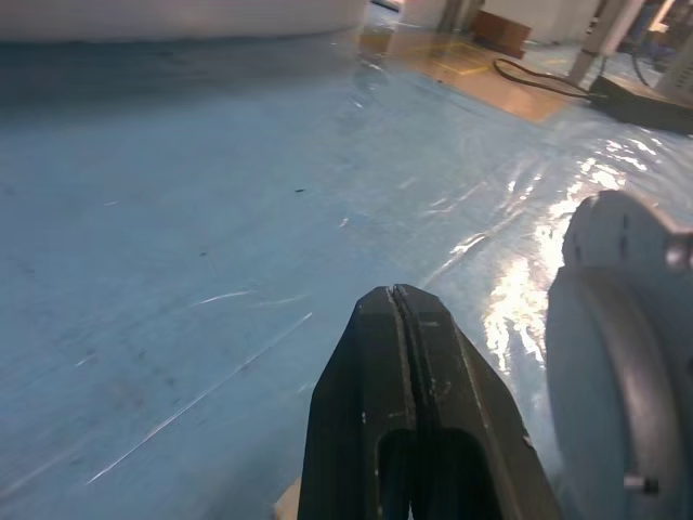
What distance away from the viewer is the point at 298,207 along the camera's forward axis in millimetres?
257

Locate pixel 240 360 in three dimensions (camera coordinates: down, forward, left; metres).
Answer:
(0.038, 0.166, 0.041)

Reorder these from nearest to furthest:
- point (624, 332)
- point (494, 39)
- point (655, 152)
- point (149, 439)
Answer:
1. point (624, 332)
2. point (149, 439)
3. point (655, 152)
4. point (494, 39)

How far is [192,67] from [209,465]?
0.364m

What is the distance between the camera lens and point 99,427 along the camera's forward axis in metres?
0.134

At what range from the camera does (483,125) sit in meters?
0.474

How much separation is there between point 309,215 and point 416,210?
0.079m

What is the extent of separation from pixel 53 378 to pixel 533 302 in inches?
9.07

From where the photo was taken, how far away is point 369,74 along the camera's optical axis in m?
0.510

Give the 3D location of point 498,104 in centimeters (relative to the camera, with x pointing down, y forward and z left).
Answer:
(-20.8, 55.8, -20.1)

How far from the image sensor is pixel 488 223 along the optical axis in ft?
0.990

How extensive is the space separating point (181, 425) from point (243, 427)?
20 millimetres

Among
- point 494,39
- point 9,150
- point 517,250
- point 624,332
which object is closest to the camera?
point 624,332

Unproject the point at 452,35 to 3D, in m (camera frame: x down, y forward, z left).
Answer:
(-0.471, 0.874, -0.219)

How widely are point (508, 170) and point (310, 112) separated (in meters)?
0.187

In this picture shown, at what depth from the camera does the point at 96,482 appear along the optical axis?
4.82 inches

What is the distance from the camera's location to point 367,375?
0.215 ft

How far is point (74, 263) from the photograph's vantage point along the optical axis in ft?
0.597

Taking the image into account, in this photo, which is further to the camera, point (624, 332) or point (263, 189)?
point (263, 189)

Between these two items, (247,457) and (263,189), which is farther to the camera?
(263,189)

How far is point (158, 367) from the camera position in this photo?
15.5cm

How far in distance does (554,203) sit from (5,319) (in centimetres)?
37.2

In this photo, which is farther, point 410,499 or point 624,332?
point 624,332
